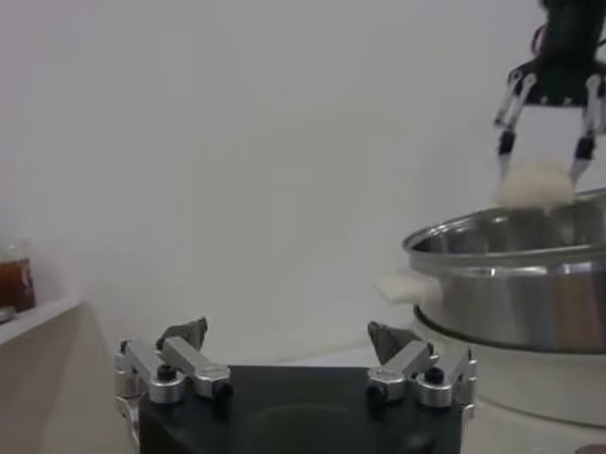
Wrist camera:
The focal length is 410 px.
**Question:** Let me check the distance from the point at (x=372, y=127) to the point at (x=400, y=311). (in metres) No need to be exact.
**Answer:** It comes to 0.34m.

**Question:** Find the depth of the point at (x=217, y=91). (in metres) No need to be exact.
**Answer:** About 0.71m from the camera.

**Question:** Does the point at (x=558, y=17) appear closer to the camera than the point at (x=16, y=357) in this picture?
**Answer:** yep

